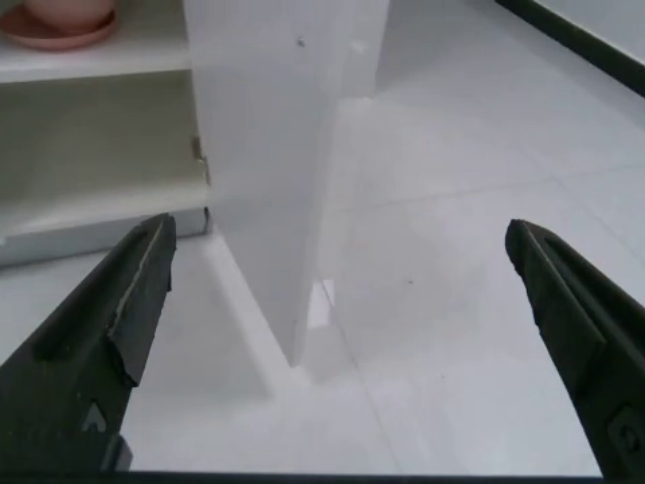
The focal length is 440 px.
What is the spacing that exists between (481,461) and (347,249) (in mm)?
459

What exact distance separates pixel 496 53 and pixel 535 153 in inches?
24.64

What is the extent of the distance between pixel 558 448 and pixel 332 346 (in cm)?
39.4

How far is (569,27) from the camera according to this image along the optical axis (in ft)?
5.505

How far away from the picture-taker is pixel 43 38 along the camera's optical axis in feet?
1.958

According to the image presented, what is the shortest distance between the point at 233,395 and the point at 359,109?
0.923 m

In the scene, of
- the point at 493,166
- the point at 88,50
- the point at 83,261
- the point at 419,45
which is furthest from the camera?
the point at 419,45

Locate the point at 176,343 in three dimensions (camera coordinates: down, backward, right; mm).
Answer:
(179, -755, -257)

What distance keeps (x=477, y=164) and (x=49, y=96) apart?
1091mm

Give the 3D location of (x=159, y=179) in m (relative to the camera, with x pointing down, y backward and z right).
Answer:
(-0.123, -0.850, -0.324)

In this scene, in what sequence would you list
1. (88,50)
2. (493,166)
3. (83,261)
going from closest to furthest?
(88,50) → (83,261) → (493,166)

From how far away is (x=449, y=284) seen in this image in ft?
2.921

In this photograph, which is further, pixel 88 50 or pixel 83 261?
pixel 83 261

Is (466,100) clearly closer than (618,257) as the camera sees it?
No

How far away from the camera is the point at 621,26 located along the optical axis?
149.3 cm

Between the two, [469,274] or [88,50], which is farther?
[469,274]

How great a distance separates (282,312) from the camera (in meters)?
0.620

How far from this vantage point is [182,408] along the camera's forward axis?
682 millimetres

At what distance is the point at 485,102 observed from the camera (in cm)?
138.7

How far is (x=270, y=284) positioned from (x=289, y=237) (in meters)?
0.143

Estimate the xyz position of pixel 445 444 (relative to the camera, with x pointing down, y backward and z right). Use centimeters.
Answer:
(31.9, -68.1, 19.3)

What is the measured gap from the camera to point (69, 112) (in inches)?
38.38

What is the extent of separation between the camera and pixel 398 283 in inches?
34.75
